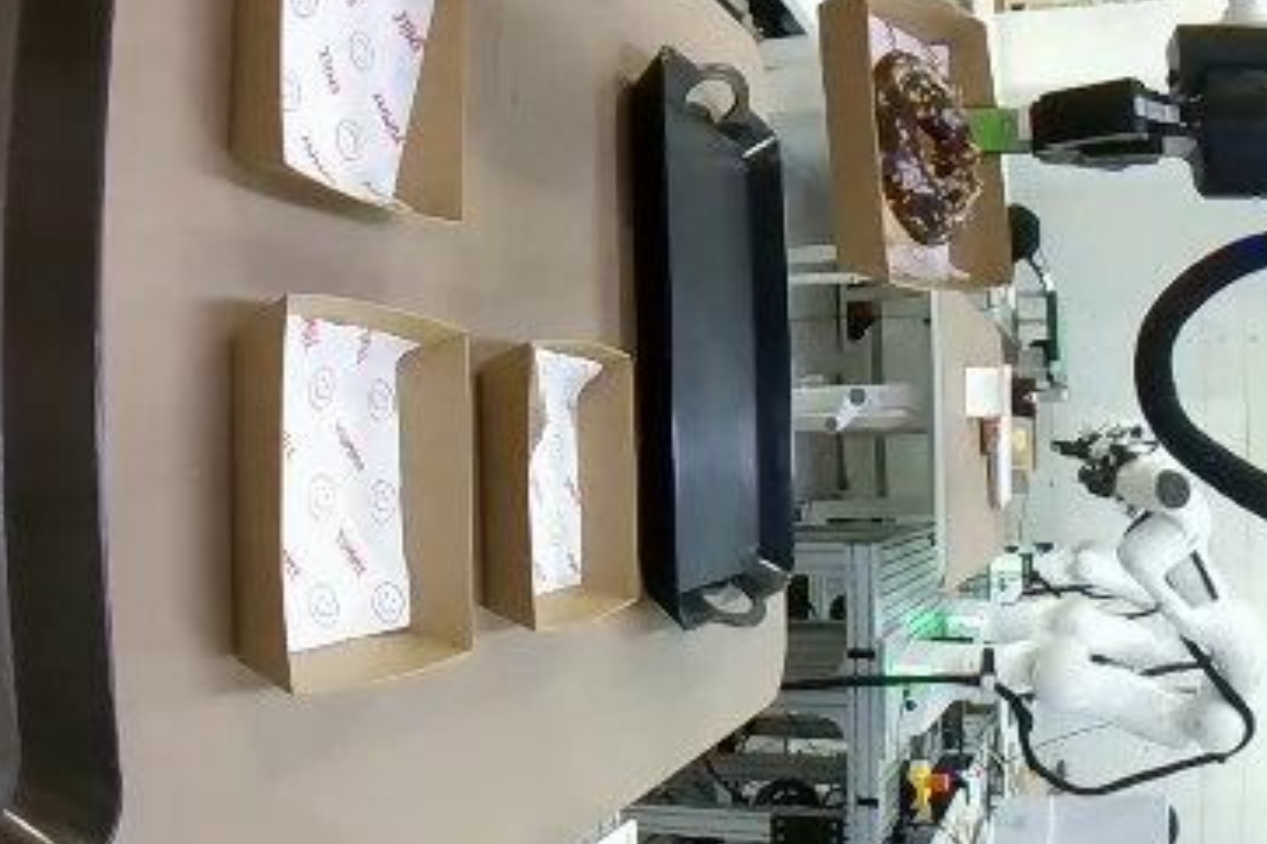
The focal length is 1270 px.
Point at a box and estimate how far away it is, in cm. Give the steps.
Pixel: (432, 372)
Edges: (351, 302), (356, 683)
Size in pixels = √((356 - 351)² + (683 - 302)²) = 381 px
Physical size ≈ 15.6 cm
Depth = focal length · physical size / size in pixels = 1270 · 15.6 / 381 = 52.0 cm
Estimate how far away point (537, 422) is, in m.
0.62
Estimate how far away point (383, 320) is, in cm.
53.0
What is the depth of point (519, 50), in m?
0.66
